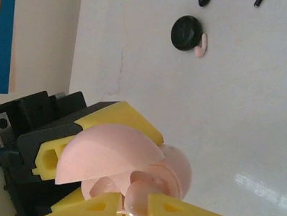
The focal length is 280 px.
From the lens, the round black disc at (183,32) is about 15.3 in away.
The white table at (274,113) is at a depth of 12.5 in.
The straight-line distance between the spot at (1,50) and the white table at (274,113) is 23.1 in.
From the lens, the spot at (174,196) is about 4.1 in away.
The camera sees the spot at (1,50) at a depth of 24.7 in.
